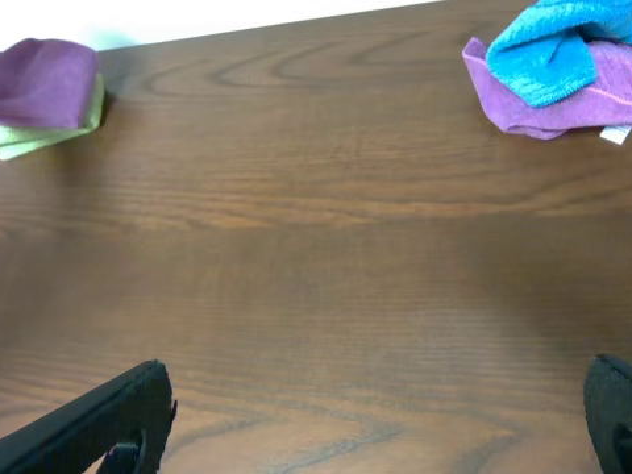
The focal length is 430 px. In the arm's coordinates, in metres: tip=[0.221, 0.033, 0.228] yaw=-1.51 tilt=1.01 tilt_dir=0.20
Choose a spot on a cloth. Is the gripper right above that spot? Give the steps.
Cloth: at (540, 61)
Going straight down, the gripper lands at: (440, 470)
Offset right in the picture ≈ 0.116 m
Offset up in the picture ≈ 0.313 m
Picture right, in the arm's axes = (cos(yaw), sin(yaw)) = (cos(-1.51), sin(-1.51)) = (0.061, -0.998)
Picture up, in the arm's axes = (-sin(yaw), cos(yaw)) = (0.998, 0.061)
Move = offset right * picture right + offset up * picture up = 0.116 * (0.061, -0.998) + 0.313 * (0.998, 0.061) = (0.319, -0.097) m
Target = tip + move = (0.221, 0.033) + (0.319, -0.097) = (0.540, -0.064) m
Distance to move = sqrt(0.319^2 + (-0.097)^2) = 0.333 m
Lined up (within 0.02 m)? 0.333 >= 0.02, so no
